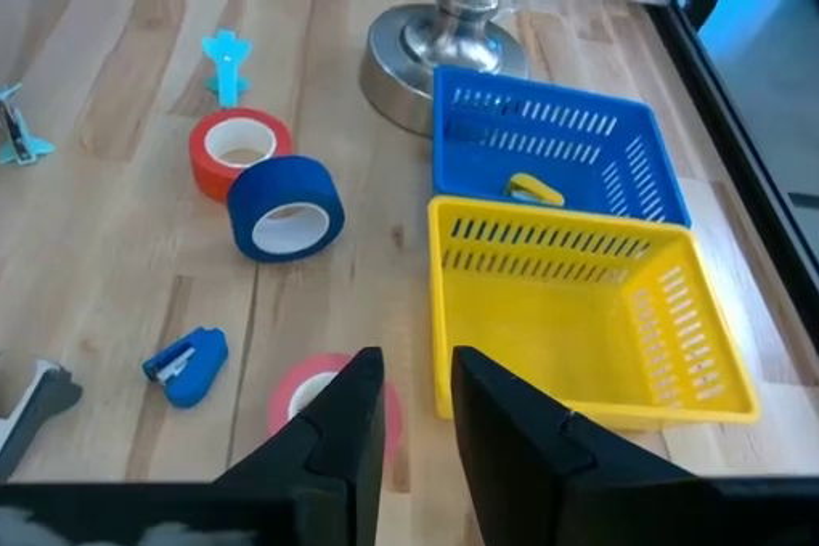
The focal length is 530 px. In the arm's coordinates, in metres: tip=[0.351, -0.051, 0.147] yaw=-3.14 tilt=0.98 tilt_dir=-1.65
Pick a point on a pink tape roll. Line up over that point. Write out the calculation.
Pink tape roll: pixel (315, 370)
Going straight down, the gripper lands at: (359, 527)
Error right in the picture ≈ -0.026 m
Error up in the picture ≈ 0.064 m
Picture right, in the arm's axes = (cos(yaw), sin(yaw)) = (cos(-3.14), sin(-3.14)) = (-1.000, -0.002)
Picture up, in the arm's axes = (-sin(yaw), cos(yaw)) = (0.002, -1.000)
Move = error right × picture right + error up × picture up = -0.026 × (-1.000, -0.002) + 0.064 × (0.002, -1.000) = (0.026, -0.064) m
Target = tip + move = (0.351, -0.051) + (0.026, -0.064) = (0.377, -0.115) m
Distance to move = √(0.026² + (-0.064)²) = 0.069 m
Lined up before the move (within 0.02 m)? 0.069 ≥ 0.02, so no
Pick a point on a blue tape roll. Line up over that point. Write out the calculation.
Blue tape roll: pixel (288, 215)
Going straight down, the gripper lands at: (359, 527)
Error right in the picture ≈ -0.048 m
Error up in the picture ≈ 0.151 m
Picture right, in the arm's axes = (cos(yaw), sin(yaw)) = (cos(-3.14), sin(-3.14)) = (-1.000, -0.002)
Picture up, in the arm's axes = (-sin(yaw), cos(yaw)) = (0.002, -1.000)
Move = error right × picture right + error up × picture up = -0.048 × (-1.000, -0.002) + 0.151 × (0.002, -1.000) = (0.048, -0.151) m
Target = tip + move = (0.351, -0.051) + (0.048, -0.151) = (0.399, -0.202) m
Distance to move = √(0.048² + (-0.151)²) = 0.158 m
Lined up before the move (within 0.02 m)? 0.158 ≥ 0.02, so no
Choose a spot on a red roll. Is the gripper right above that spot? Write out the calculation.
Red roll: pixel (238, 129)
Going straight down, the gripper lands at: (359, 527)
Error right in the picture ≈ -0.087 m
Error up in the picture ≈ 0.225 m
Picture right, in the arm's axes = (cos(yaw), sin(yaw)) = (cos(-3.14), sin(-3.14)) = (-1.000, -0.002)
Picture up, in the arm's axes = (-sin(yaw), cos(yaw)) = (0.002, -1.000)
Move = error right × picture right + error up × picture up = -0.087 × (-1.000, -0.002) + 0.225 × (0.002, -1.000) = (0.087, -0.225) m
Target = tip + move = (0.351, -0.051) + (0.087, -0.225) = (0.438, -0.276) m
Distance to move = √(0.087² + (-0.225)²) = 0.241 m
Lined up (within 0.02 m)? 0.241 ≥ 0.02, so no
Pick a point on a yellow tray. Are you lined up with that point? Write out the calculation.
Yellow tray: pixel (572, 291)
Going straight down, the gripper lands at: (359, 527)
Error right in the picture ≈ 0.129 m
Error up in the picture ≈ 0.141 m
Picture right, in the arm's axes = (cos(yaw), sin(yaw)) = (cos(-3.14), sin(-3.14)) = (-1.000, -0.002)
Picture up, in the arm's axes = (-sin(yaw), cos(yaw)) = (0.002, -1.000)
Move = error right × picture right + error up × picture up = 0.129 × (-1.000, -0.002) + 0.141 × (0.002, -1.000) = (-0.129, -0.141) m
Target = tip + move = (0.351, -0.051) + (-0.129, -0.141) = (0.222, -0.192) m
Distance to move = √((-0.129)² + (-0.141)²) = 0.191 m
Lined up (within 0.02 m)? 0.191 ≥ 0.02, so no
